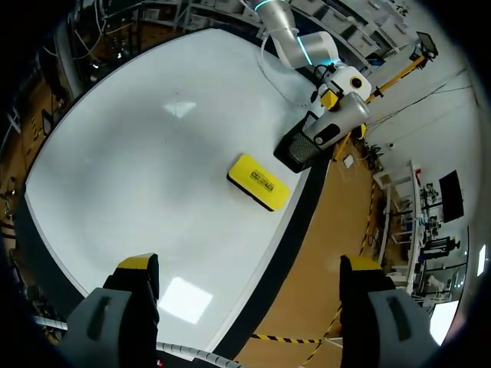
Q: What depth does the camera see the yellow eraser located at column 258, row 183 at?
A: roughly 27.1 centimeters
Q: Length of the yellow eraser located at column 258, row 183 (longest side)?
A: roughly 10.9 centimeters
